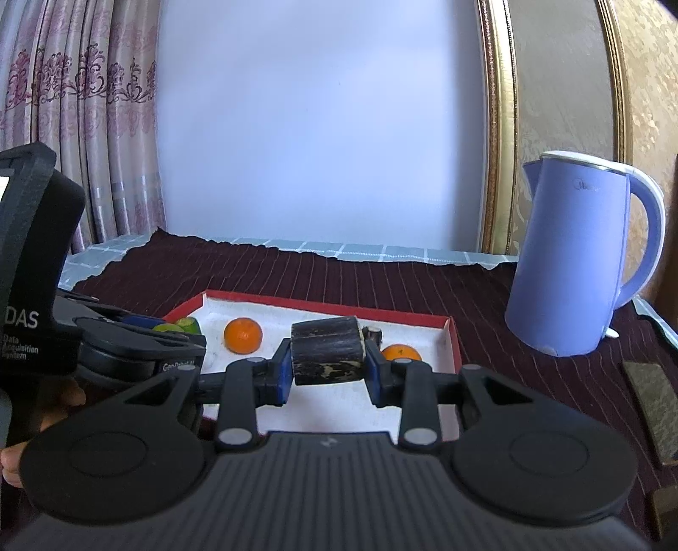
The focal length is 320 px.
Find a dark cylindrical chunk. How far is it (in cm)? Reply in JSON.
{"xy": [328, 349], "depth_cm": 12.4}
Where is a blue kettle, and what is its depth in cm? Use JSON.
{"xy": [568, 289], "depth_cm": 27.5}
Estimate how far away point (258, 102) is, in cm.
91.4
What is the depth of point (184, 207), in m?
1.168
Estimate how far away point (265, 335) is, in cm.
36.2
